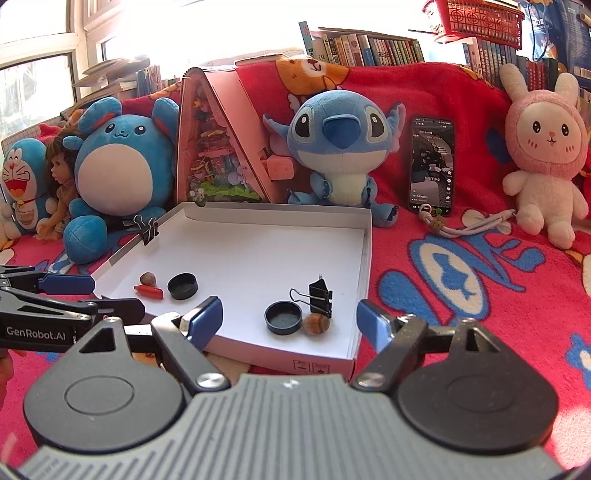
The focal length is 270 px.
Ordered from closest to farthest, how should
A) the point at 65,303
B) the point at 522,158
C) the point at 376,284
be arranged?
the point at 65,303
the point at 376,284
the point at 522,158

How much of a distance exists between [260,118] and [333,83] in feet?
0.439

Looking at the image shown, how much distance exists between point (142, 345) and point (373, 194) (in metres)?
0.347

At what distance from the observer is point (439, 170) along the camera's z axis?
0.386 metres

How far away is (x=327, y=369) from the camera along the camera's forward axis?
6.92 inches

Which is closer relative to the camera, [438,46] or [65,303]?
[65,303]

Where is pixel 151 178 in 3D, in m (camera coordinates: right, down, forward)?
(-0.222, -0.090, 0.388)

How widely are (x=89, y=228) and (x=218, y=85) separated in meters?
0.280

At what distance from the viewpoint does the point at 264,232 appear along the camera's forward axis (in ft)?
1.237

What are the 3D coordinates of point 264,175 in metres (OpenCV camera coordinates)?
(-0.040, -0.088, 0.396)

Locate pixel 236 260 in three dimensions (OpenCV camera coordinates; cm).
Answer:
(-6.7, 3.1, 32.6)

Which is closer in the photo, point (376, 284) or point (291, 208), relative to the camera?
point (376, 284)

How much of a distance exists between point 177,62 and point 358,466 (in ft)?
2.041

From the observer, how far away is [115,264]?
29.6cm

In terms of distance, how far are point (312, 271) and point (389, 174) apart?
233 millimetres

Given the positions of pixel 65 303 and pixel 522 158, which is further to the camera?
pixel 522 158

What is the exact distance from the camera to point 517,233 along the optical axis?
0.313 m

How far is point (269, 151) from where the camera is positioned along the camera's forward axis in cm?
42.8

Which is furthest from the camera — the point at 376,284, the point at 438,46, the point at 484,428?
the point at 438,46

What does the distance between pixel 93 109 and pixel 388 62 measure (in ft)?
1.715

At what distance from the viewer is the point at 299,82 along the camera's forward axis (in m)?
0.399

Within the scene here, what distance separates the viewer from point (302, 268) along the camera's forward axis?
304 millimetres

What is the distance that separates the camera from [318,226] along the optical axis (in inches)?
14.68
